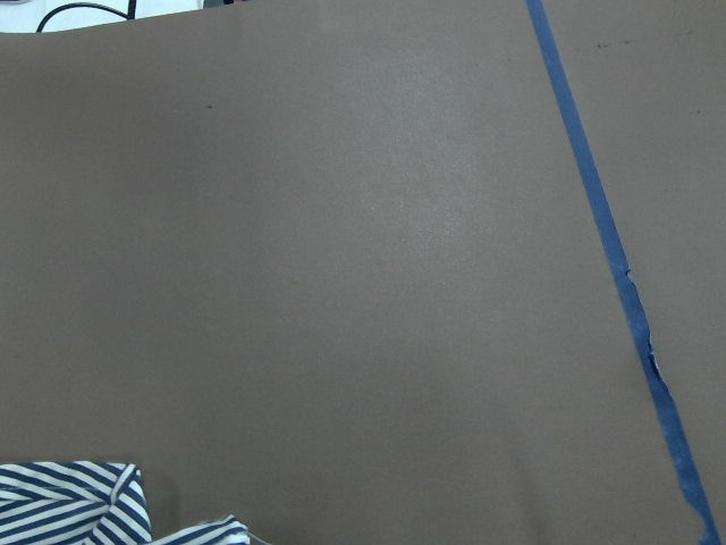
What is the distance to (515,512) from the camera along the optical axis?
0.25m

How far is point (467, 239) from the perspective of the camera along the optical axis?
29.3cm

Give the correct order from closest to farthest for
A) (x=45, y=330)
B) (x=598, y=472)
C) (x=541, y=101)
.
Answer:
1. (x=598, y=472)
2. (x=45, y=330)
3. (x=541, y=101)

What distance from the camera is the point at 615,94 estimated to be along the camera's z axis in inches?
12.62

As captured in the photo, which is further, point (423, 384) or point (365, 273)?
point (365, 273)

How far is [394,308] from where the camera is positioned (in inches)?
11.10

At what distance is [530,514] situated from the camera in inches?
9.76

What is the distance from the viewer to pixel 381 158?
311 millimetres

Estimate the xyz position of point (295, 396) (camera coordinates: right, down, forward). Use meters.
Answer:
(-0.035, 0.064, 0.268)

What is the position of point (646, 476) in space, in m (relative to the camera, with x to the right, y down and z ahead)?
(0.135, 0.099, 0.252)

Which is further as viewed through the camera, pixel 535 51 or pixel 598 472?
pixel 535 51

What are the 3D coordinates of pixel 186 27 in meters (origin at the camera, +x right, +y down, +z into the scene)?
(-0.117, -0.160, 0.345)

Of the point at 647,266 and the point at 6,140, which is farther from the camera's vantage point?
the point at 6,140

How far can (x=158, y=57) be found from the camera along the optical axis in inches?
13.32

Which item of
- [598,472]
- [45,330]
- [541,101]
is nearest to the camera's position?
[598,472]

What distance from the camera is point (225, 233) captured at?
29.8 centimetres

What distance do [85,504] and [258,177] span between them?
19.0cm

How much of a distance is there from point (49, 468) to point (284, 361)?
0.411 feet

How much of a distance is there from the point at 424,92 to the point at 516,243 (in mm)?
111

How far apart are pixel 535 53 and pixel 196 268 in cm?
24.6

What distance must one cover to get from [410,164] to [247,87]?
114mm

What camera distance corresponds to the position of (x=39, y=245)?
0.979ft

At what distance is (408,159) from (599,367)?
0.15 metres
